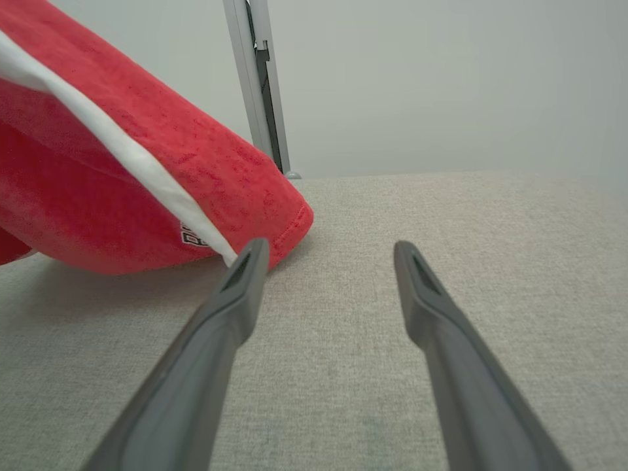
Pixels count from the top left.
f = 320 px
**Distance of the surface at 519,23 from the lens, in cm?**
roughly 52.7 centimeters

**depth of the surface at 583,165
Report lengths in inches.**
roughly 25.5 inches

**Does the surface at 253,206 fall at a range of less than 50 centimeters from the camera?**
yes

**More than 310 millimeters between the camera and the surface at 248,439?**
no

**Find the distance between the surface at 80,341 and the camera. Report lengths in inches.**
roughly 8.4 inches

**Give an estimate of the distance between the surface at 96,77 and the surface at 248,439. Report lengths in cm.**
roughly 18.9 centimeters

